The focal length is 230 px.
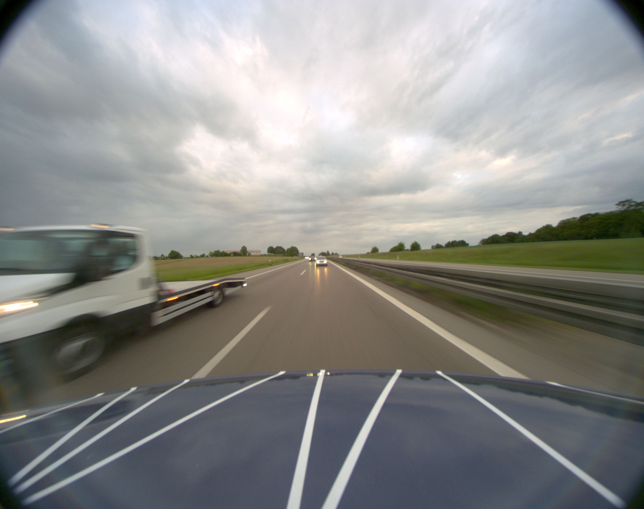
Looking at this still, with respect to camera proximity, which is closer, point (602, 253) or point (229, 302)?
point (229, 302)

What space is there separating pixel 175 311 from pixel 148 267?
4.10 ft

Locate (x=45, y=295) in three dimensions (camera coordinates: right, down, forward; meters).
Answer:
(-3.51, 0.48, 2.85)

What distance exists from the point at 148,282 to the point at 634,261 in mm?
27761

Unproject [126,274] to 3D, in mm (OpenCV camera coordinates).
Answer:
(-3448, 307, 3954)

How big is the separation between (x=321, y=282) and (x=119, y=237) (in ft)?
33.9

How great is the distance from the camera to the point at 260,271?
87.5 feet

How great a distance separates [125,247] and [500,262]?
3282cm

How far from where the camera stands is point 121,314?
12.1 feet

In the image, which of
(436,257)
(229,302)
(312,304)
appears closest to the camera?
(312,304)

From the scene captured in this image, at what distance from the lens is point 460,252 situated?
41514mm

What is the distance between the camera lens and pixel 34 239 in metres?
3.97

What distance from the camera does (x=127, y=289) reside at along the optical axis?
3.82 metres

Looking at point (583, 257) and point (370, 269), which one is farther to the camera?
point (583, 257)

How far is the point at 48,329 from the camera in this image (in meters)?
2.74

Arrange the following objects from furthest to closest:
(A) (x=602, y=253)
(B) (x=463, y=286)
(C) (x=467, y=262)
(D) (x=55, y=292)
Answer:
(C) (x=467, y=262) → (A) (x=602, y=253) → (B) (x=463, y=286) → (D) (x=55, y=292)

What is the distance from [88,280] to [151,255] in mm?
1263

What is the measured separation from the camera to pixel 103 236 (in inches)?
158

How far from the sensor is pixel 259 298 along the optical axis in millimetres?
8950

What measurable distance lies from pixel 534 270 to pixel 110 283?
25692 mm

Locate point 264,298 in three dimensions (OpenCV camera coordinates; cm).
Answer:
(-235, 166, 899)

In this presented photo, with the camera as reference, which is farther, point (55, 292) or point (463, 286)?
point (463, 286)

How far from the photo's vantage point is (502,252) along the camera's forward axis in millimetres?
31523
